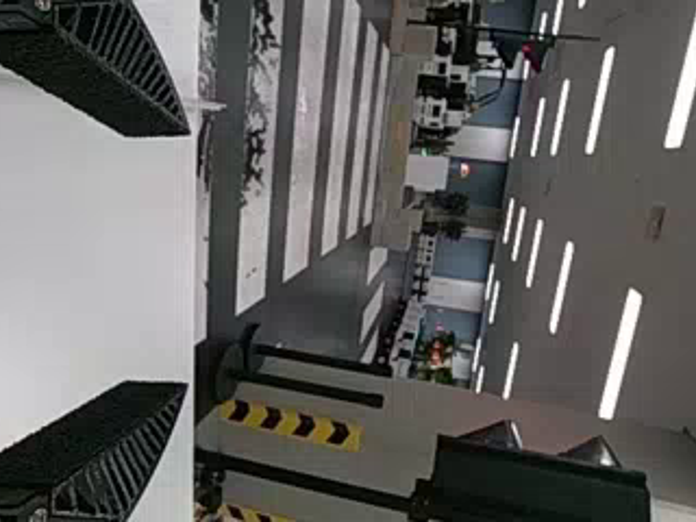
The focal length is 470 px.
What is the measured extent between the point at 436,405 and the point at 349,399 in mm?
732

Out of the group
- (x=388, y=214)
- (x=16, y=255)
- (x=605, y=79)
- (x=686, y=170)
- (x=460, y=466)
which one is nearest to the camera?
(x=16, y=255)

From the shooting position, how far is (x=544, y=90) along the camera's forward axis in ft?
31.90

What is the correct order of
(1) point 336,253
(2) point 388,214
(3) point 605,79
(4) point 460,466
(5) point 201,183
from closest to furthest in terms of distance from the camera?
(4) point 460,466
(5) point 201,183
(1) point 336,253
(3) point 605,79
(2) point 388,214

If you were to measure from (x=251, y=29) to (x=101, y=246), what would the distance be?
2.16 m

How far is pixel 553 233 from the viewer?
286.68 inches

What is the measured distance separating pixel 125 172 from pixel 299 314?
3.43 metres

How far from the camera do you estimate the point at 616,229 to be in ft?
14.97

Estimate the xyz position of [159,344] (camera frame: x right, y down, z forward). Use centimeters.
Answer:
(-24.8, 11.0, 62.5)

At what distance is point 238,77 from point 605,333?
158.17 inches

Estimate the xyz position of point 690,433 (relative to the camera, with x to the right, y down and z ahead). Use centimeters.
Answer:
(207.2, 104.7, 279.0)

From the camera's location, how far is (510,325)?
9606mm

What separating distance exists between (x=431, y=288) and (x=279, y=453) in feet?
33.17

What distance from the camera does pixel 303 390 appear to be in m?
2.51

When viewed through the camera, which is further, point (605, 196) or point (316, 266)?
point (605, 196)

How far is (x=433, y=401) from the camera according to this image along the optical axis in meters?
2.95

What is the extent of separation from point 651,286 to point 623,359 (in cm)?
71.5

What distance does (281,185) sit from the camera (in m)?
3.06

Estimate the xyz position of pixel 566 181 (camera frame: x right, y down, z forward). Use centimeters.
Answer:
(325.6, -118.6, 693.5)

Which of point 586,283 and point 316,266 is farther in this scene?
point 586,283

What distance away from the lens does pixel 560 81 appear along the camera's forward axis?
27.552ft

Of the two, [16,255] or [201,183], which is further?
[201,183]

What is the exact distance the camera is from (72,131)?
441mm
